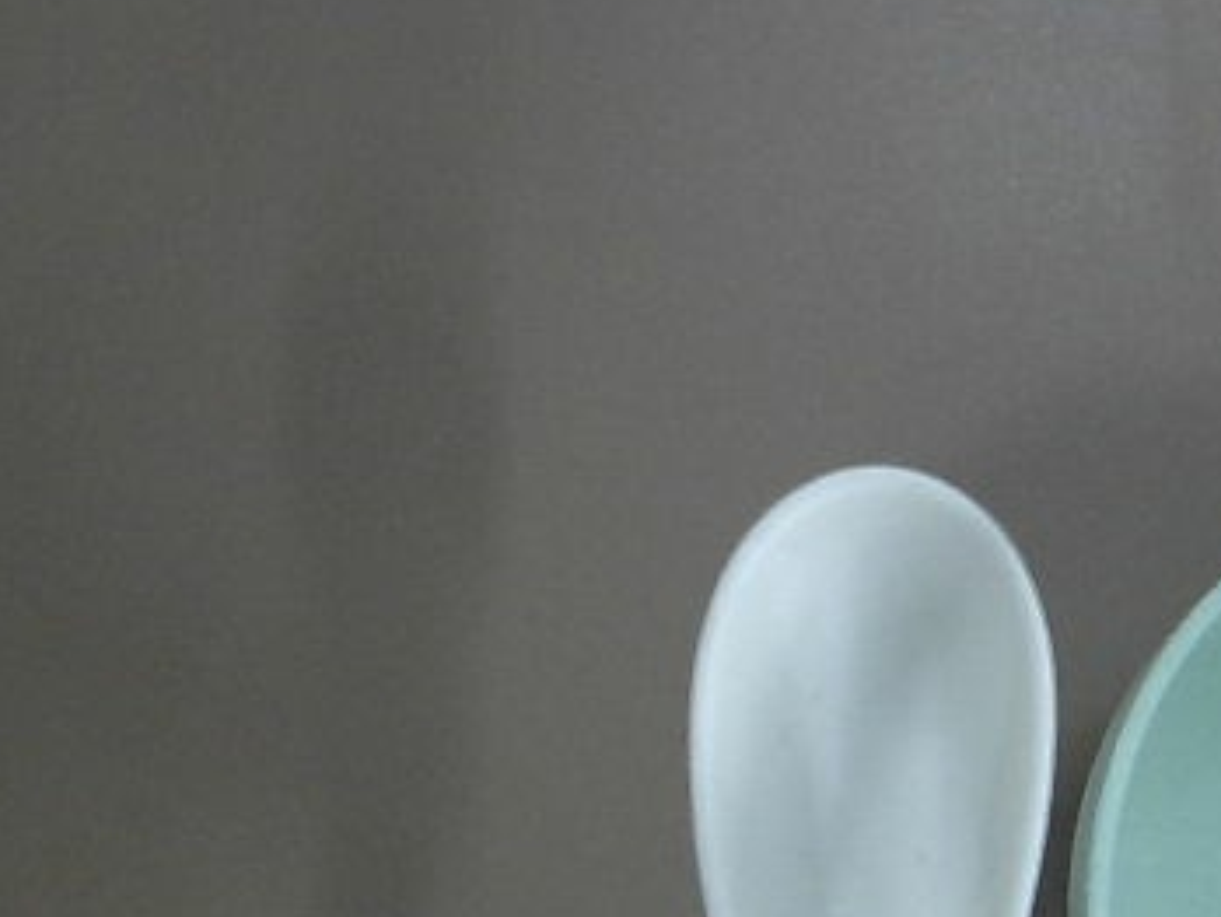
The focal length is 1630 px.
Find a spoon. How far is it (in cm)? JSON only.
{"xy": [876, 712], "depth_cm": 17.8}
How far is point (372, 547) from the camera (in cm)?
27.7
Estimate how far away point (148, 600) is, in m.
0.270
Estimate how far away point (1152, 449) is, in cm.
30.1
